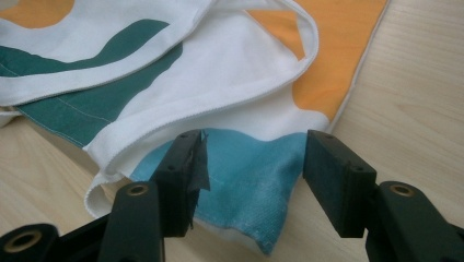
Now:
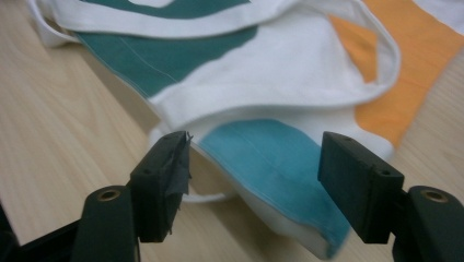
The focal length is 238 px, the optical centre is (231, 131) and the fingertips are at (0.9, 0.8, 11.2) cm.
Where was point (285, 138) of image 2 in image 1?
[221, 143]
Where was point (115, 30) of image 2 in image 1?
[50, 92]
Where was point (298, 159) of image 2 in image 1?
[232, 161]
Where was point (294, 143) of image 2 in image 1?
[231, 145]
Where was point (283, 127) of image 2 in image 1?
[218, 132]
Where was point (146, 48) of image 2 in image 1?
[83, 99]
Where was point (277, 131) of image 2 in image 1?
[208, 139]
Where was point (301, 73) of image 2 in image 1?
[227, 75]
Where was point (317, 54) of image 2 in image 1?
[240, 50]
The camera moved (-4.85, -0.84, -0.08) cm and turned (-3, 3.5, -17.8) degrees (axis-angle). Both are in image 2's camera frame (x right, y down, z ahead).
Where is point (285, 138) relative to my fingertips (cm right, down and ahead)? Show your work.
In image 1: (221, 143)
Lens distortion: small
Corrected for the turn = (221, 143) rotated by (3, -3.5, 17.8) degrees = (205, 125)
Parallax in x = 205 - 285 = -80 px
Pixels from centre = 205 - 231 = -26 px
Depth = (focal length * move right - pixels from centre * move ahead) / parallax = (238 * (-4.85) - (-26) * (-0.08)) / (-80) = (-1154.3 - 2.08) / (-80) = -1156.38 / (-80) = 14.5 cm
Right of the camera = (x - centre x) * depth / focal length = (285 - 231) * 14.5 / 238 = 3.3 cm
Down from the camera = (y - centre y) * depth / focal length = (138 - 131) * 14.5 / 238 = 0.4 cm
Offset = (right, down, depth) - fingertips = (3.3, 0.4, 14.5) - (0.9, 0.8, 11.2) = (2.4, -0.4, 3.3) cm
Between the fingers? no
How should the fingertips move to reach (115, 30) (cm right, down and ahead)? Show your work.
In image 1: (50, 92)
Lens distortion: small
Corrected for the turn = (50, 92) rotated by (3, -3.5, 17.8) degrees = (47, 17)
Parallax in x = 47 - 115 = -68 px
Pixels from centre = 47 - 231 = -184 px
Depth = (focal length * move right - pixels from centre * move ahead) / parallax = (238 * (-4.85) - (-184) * (-0.08)) / (-68) = (-1154.3 - 14.72) / (-68) = -1169.02 / (-68) = 17.2 cm
Right of the camera ~ -8.4 cm
Down from the camera ~ -7.4 cm
Offset = (right, down, depth) - fingertips = (-8.4, -7.4, 17.2) - (0.9, 0.8, 11.2) = (-9.3, -8.2, 6.0) cm
Between the fingers? no
